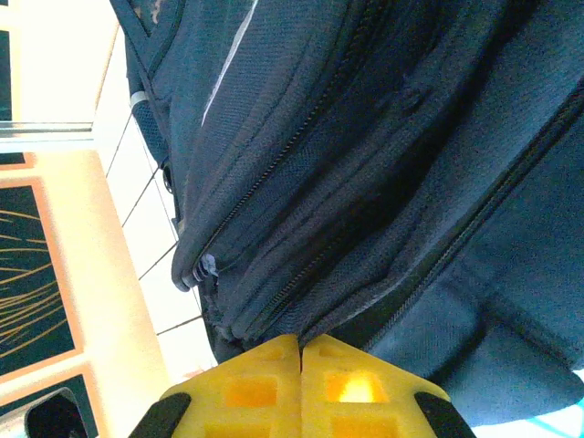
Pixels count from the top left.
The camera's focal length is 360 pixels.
**What distance separates the point at x=75, y=192 from the camera, in centimeters?**
68.8

**Please tell me the depth of the point at x=332, y=405 as seen from the camera. (in centimeters)**
6.0

**Answer this for the image: the point at x=155, y=31 closer to the camera than the point at x=88, y=231? Yes or no?**
yes

**Compute the depth of the point at x=68, y=195 in camera coordinates. (in centimeters)**
68.0

